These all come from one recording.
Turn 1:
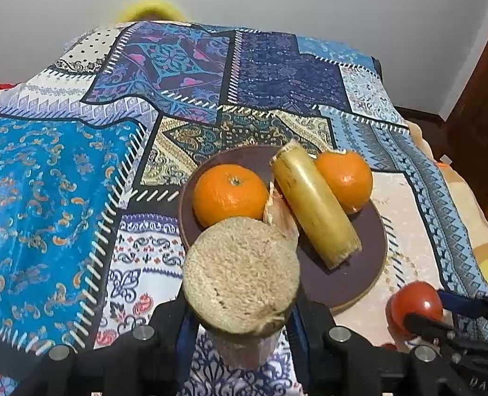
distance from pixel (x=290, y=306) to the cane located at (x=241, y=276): 0.8 in
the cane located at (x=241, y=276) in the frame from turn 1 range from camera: 3.7 in
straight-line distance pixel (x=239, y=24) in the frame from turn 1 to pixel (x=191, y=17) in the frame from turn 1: 8.7 in
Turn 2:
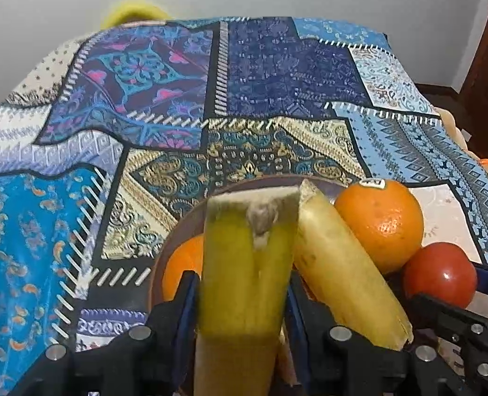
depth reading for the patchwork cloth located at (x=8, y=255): 6.3 in
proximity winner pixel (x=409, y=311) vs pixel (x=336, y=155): Pixel (x=409, y=311)
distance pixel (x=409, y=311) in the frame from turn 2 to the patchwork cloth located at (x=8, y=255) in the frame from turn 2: 11.0 in
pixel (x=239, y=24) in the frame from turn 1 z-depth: 44.7 in
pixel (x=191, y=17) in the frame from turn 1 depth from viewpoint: 41.9 in
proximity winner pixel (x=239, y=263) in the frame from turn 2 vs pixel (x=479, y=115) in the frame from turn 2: Pixel (x=239, y=263) in the frame from turn 2
